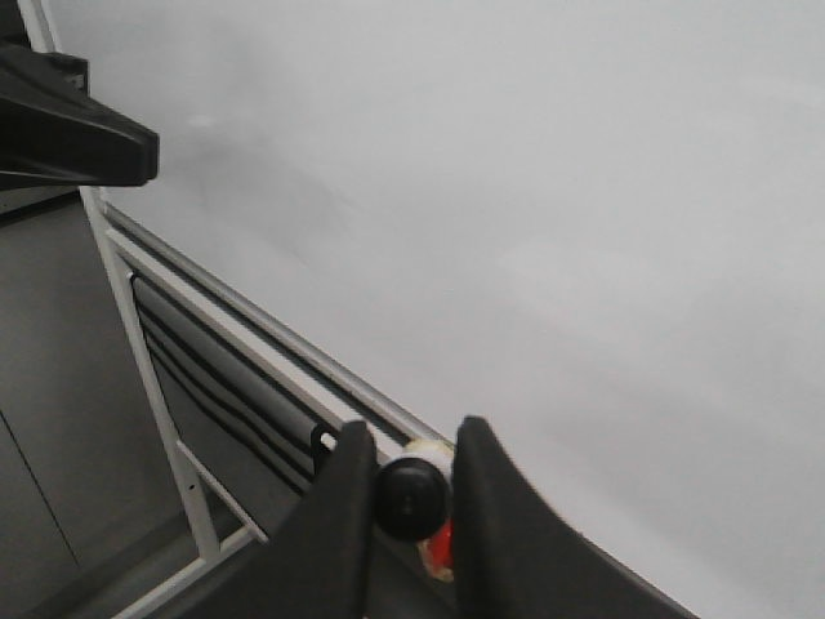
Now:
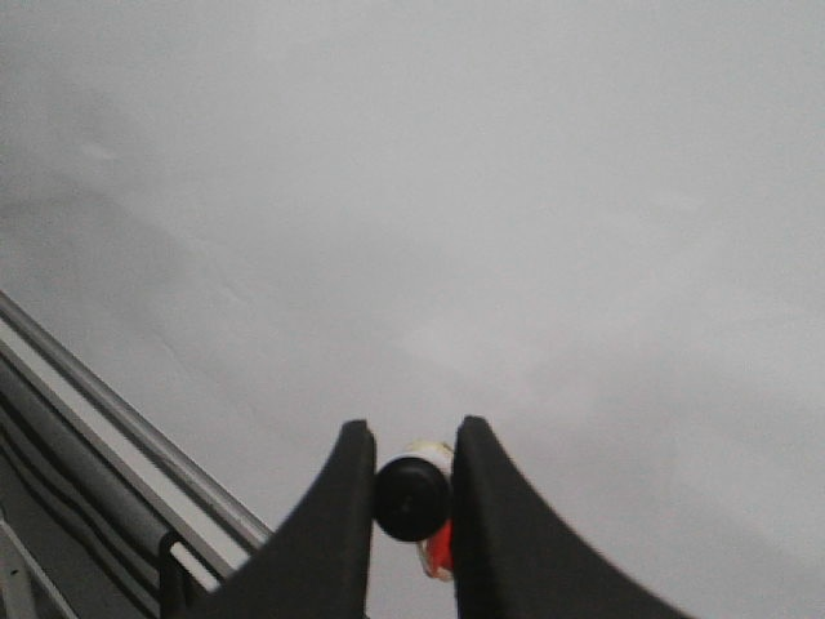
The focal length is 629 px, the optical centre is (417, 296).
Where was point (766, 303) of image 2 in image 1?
[785, 139]
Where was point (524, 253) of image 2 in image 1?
[585, 130]
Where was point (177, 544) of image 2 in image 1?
[325, 434]
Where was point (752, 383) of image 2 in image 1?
[780, 210]
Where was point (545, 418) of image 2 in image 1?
[615, 271]
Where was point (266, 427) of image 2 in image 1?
[388, 319]
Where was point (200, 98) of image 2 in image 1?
[311, 43]
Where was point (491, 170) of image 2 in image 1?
[552, 63]
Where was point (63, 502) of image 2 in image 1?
[231, 412]
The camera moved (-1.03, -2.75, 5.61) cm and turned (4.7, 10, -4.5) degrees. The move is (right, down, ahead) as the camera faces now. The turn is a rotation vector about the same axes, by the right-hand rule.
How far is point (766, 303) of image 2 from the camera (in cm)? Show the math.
Same point in image 1: (785, 139)
Lens distortion: small
Without the rotation = (785, 139) rotated by (-4.7, -10, 4.5) degrees = (654, 226)
Shift in x = 654 - 766 = -112 px
Pixels from centre = 654 - 417 = 237 px
Depth = (focal length * move right - pixels from centre * move ahead) / shift = (629 * (-1.03) - 237 * 5.61) / (-112) = (-647.87 - 1329.57) / (-112) = -1977.44 / (-112) = 17.7 cm
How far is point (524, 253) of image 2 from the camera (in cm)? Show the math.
Same point in image 1: (585, 130)
Lens distortion: small
Without the rotation = (585, 130) rotated by (-4.7, -10, 4.5) degrees = (480, 197)
Shift in y = 197 - 253 = -56 px
Pixels from centre = 197 - 296 = -99 px
Depth = (focal length * move down - pixels from centre * move ahead) / shift = (629 * (-2.75) - (-99) * 5.61) / (-56) = (-1729.75 - (-555.39)) / (-56) = -1174.36 / (-56) = 21.0 cm
